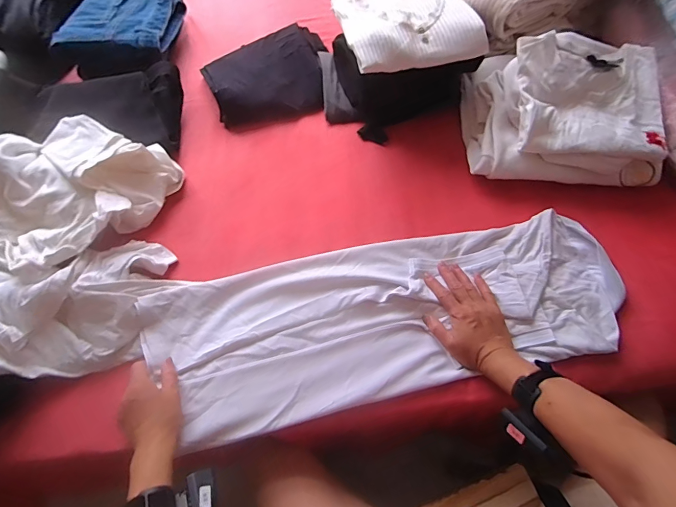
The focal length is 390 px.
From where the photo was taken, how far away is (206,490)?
1.482 ft

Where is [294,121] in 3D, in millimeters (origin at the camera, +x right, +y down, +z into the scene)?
(-86, -262, 781)

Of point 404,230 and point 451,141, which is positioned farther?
point 451,141

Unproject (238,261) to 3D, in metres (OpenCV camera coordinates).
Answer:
(-0.166, 0.013, 0.654)

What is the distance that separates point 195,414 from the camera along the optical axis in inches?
21.94

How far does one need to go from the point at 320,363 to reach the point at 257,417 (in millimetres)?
114

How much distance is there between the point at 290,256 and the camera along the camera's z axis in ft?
2.150

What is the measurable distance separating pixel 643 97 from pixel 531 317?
436 millimetres

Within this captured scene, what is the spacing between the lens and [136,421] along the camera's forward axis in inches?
19.98

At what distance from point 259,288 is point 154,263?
17.3 centimetres

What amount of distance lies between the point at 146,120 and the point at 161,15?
283 mm

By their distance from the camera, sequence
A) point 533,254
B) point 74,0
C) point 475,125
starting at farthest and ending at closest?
point 74,0 > point 475,125 > point 533,254

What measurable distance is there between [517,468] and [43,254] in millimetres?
813

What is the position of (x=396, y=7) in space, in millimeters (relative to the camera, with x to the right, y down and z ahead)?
(101, -426, 679)

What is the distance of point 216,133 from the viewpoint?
0.768 metres

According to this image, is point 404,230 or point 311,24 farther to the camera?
point 311,24

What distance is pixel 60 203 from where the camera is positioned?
0.623 m

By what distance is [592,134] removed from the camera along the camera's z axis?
2.132ft

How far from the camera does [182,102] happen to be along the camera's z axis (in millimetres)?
800

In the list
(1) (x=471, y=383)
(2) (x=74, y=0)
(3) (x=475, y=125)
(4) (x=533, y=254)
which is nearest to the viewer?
(1) (x=471, y=383)

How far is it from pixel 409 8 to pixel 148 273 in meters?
0.628

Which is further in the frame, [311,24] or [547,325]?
[311,24]

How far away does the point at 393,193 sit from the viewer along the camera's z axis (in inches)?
27.71
